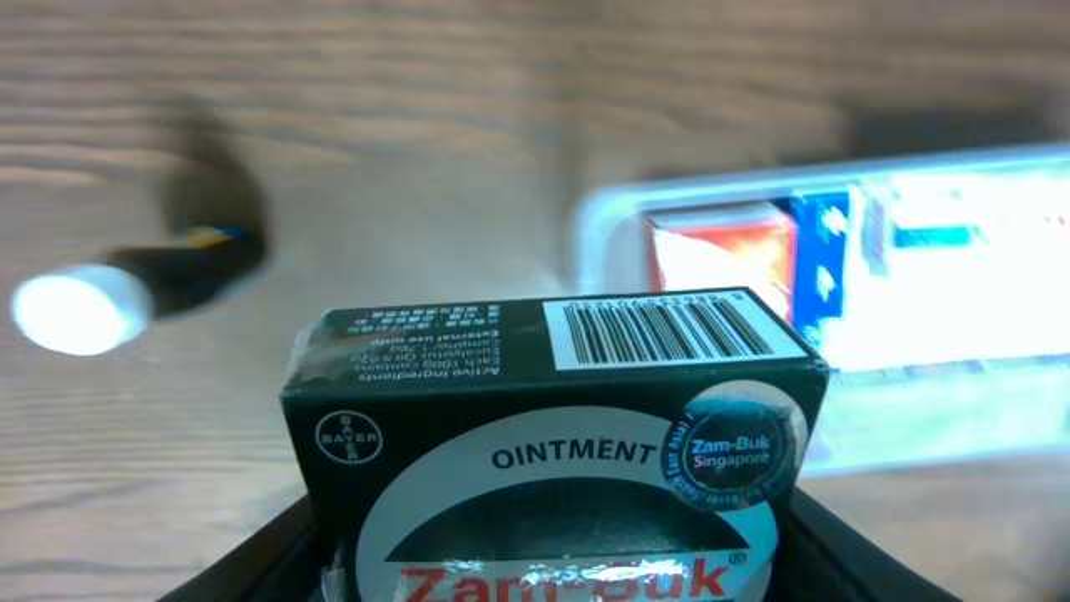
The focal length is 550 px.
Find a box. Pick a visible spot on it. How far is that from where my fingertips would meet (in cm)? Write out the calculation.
Where the fingertips would meet: pixel (533, 494), depth ≈ 9.5 cm
Box: pixel (552, 442), depth ≈ 6.1 cm
Ahead = object depth - fingertip depth = 6.1 - 9.5 = -3.4 cm
Right of the fingertips ≈ 0.2 cm
Down from the fingertips ≈ -1.8 cm
Straight-line distance = sqrt(ahead^2 + right^2 + down^2) = sqrt((-3.4)^2 + 0.2^2 + (-1.8)^2) = 3.9 cm
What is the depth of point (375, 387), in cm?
5.9
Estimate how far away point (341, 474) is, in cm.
6.2
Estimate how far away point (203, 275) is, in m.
0.240
